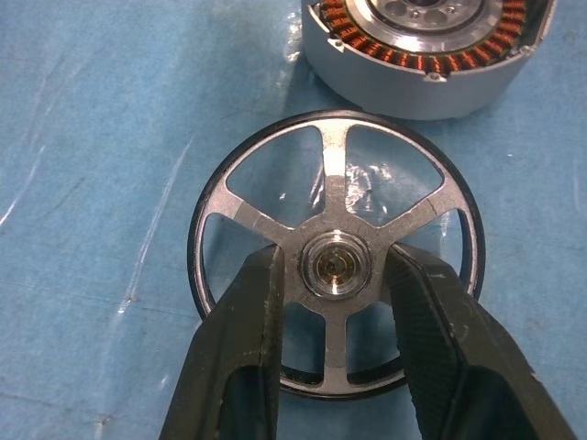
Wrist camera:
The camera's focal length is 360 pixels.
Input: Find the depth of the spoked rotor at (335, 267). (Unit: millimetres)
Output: 94
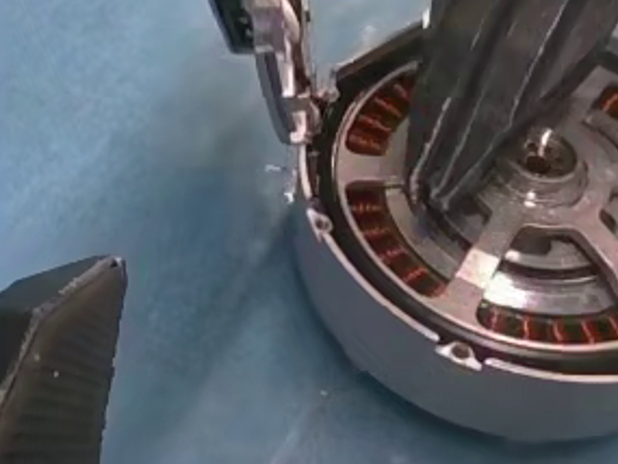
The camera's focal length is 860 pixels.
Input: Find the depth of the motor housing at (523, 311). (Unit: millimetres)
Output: 151
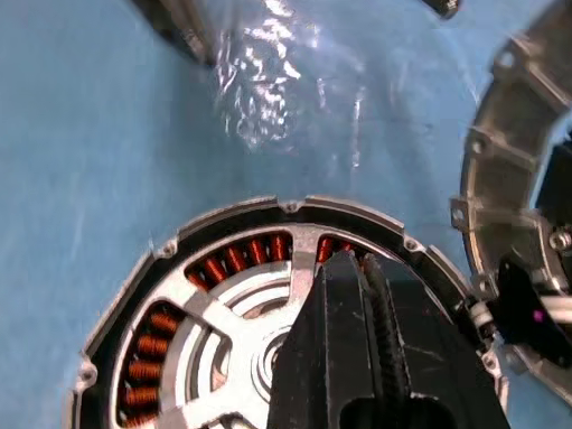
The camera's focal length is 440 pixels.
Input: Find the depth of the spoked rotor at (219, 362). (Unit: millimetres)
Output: 106
